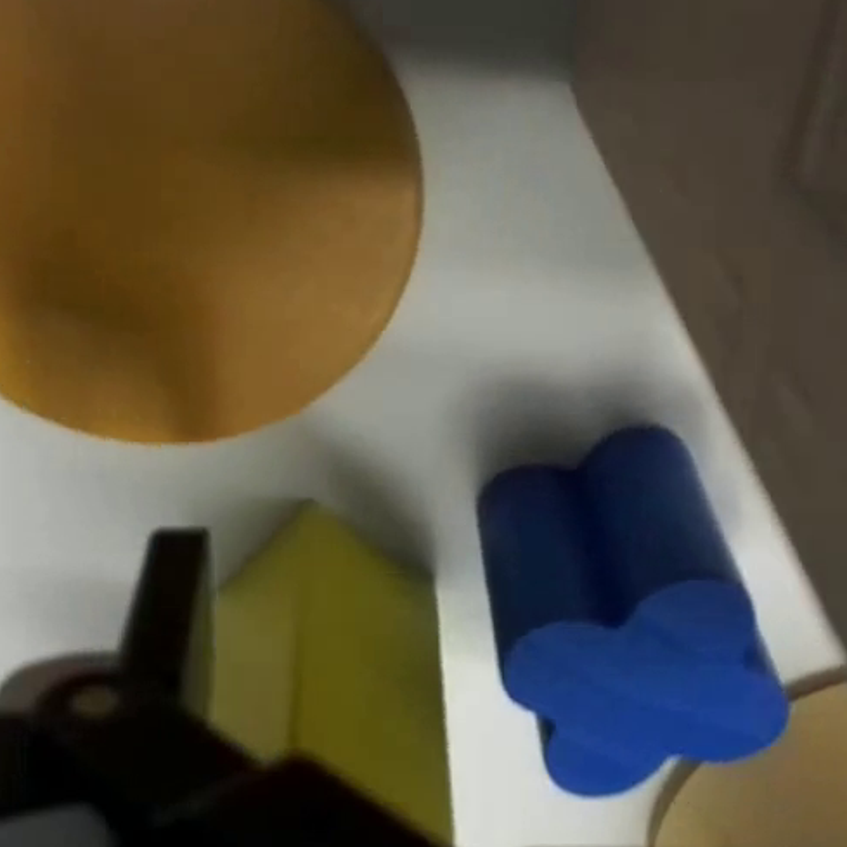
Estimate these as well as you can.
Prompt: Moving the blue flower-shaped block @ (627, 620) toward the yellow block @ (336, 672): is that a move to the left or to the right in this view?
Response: Left

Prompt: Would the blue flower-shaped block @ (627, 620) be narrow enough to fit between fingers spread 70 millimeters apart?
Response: Yes

